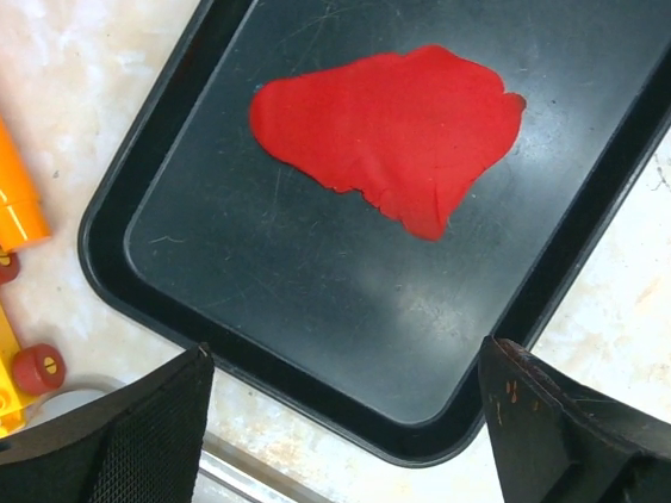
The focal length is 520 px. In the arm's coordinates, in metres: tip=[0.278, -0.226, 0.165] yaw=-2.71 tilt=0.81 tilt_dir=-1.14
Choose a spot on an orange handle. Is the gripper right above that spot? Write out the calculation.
Orange handle: at (6, 209)
Going straight down, the gripper lands at: (354, 304)
Offset right in the image ≈ -0.178 m
Offset up in the image ≈ 0.052 m
Image right, in the arm's axes = (cos(yaw), sin(yaw)) = (cos(-2.71), sin(-2.71)) = (-0.908, -0.418)
Image up, in the arm's axes = (-sin(yaw), cos(yaw)) = (0.418, -0.908)
Move = offset right × image right + offset up × image up = -0.178 × (-0.908, -0.418) + 0.052 × (0.418, -0.908) = (0.183, 0.027) m
Goal = tip + move = (0.278, -0.226) + (0.183, 0.027) = (0.461, -0.199) m
Distance to move = √(0.183² + 0.027²) = 0.185 m
Lined up (within 0.02 m)? 0.185 ≥ 0.02, so no
